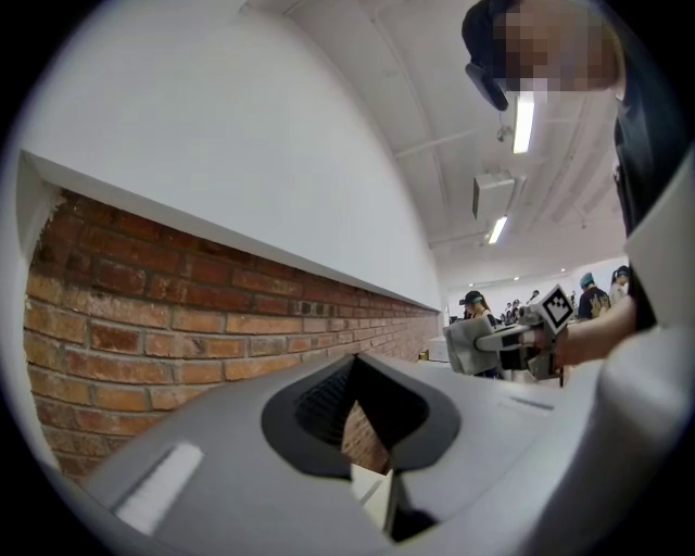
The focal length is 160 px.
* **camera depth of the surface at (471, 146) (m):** 1.45
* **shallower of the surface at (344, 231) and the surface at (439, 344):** surface at (344, 231)
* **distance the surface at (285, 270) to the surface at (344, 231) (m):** 0.24
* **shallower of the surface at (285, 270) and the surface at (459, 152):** surface at (285, 270)
